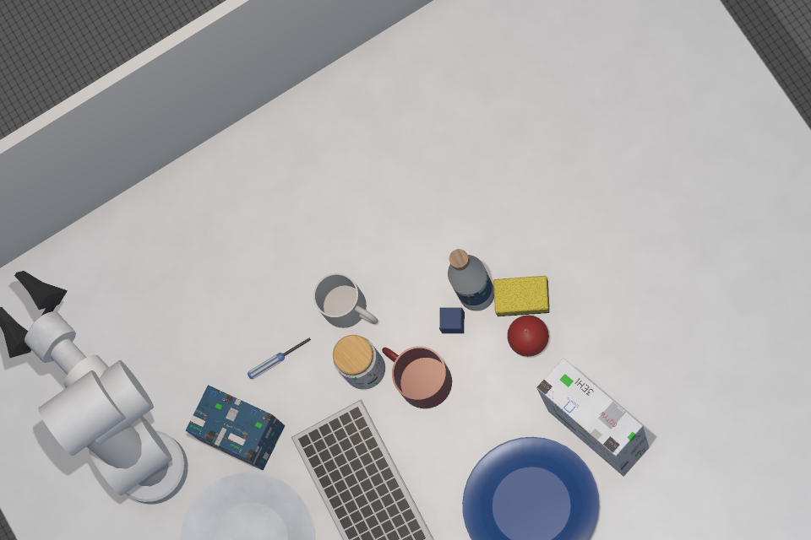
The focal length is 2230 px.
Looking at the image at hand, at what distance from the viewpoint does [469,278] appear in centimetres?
349.6

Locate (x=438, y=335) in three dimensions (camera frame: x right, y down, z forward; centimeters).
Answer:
(5.5, 10.8, 365.5)

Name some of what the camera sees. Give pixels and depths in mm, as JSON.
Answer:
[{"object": "cube", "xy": [452, 321], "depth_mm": 3620}, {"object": "jar", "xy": [358, 362], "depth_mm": 3540}]

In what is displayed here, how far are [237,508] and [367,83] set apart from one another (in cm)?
75.3

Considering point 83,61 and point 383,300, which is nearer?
point 383,300

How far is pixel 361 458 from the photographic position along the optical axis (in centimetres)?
360.6

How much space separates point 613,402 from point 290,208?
27.55 inches

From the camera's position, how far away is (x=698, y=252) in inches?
142.61

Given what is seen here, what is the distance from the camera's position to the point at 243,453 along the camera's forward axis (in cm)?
355.3

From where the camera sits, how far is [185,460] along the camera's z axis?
3.649 metres

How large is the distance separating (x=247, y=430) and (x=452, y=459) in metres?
0.334

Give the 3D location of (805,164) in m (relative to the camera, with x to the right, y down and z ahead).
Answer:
(0.653, -0.173, 3.631)

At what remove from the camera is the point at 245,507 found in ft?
11.907

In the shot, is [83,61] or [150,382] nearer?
[150,382]

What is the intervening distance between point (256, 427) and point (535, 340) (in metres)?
0.468

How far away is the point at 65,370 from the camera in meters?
3.417

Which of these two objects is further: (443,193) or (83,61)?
(83,61)

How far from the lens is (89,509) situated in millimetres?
3673
